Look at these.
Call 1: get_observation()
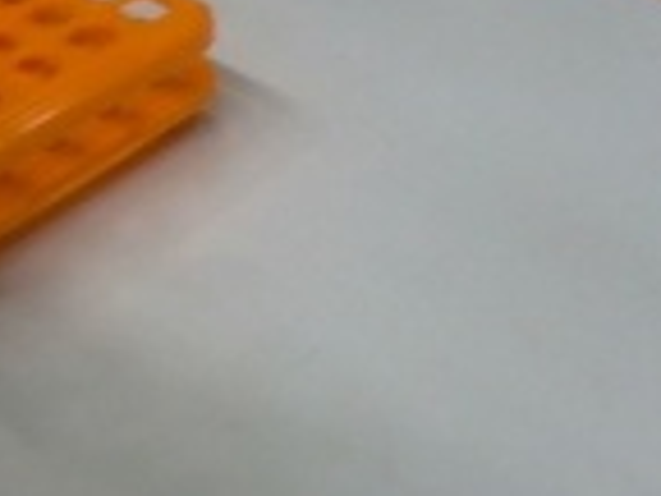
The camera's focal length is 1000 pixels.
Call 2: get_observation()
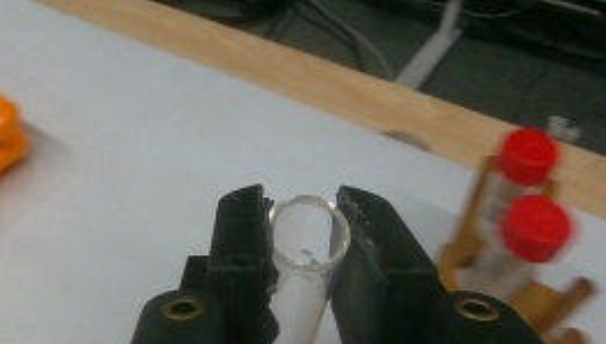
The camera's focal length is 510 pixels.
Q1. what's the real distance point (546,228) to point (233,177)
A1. approx. 22.3 cm

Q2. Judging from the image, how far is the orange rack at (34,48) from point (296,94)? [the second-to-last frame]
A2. approx. 9.8 cm

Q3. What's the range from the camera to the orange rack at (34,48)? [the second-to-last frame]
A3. approx. 31.7 cm

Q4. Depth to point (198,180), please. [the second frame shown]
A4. approx. 34.4 cm

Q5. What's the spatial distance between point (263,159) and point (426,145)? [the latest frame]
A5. approx. 14.1 cm

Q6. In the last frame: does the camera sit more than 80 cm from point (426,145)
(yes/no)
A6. no

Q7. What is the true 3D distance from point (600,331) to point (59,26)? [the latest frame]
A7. approx. 49.0 cm

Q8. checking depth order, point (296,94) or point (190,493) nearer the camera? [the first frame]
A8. point (190,493)

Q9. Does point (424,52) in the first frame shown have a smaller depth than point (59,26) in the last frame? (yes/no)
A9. yes

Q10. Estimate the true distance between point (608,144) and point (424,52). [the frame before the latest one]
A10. approx. 8.4 cm

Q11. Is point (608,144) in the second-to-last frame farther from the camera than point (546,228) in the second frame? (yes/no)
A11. yes

